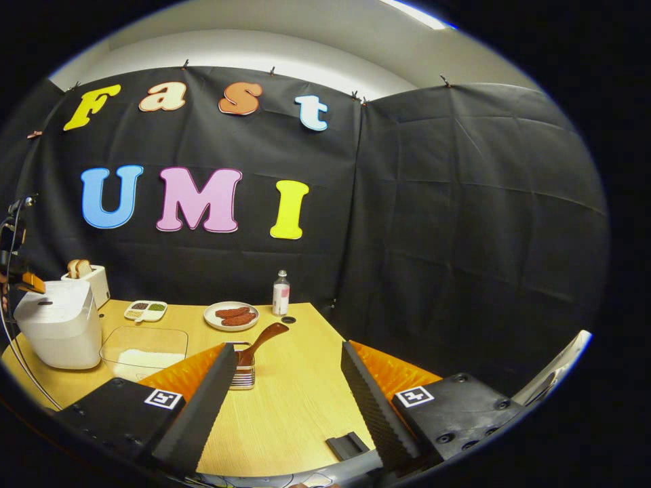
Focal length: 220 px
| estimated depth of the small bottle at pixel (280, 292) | 0.741 m. |
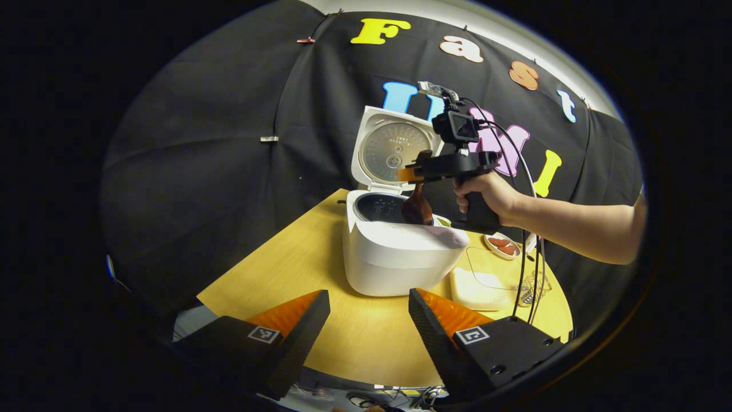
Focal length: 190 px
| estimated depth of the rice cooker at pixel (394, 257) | 0.278 m. |
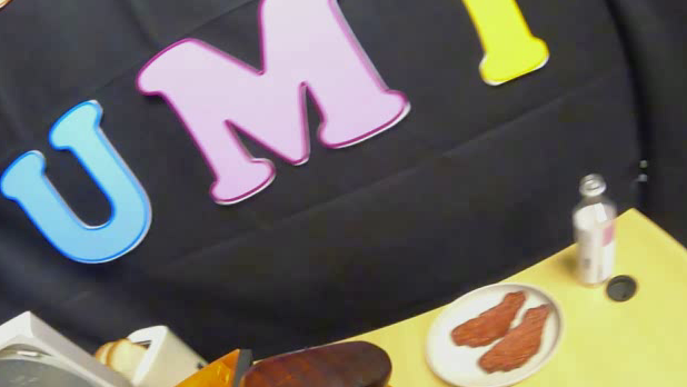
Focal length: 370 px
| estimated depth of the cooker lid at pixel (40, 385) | 0.264 m. |
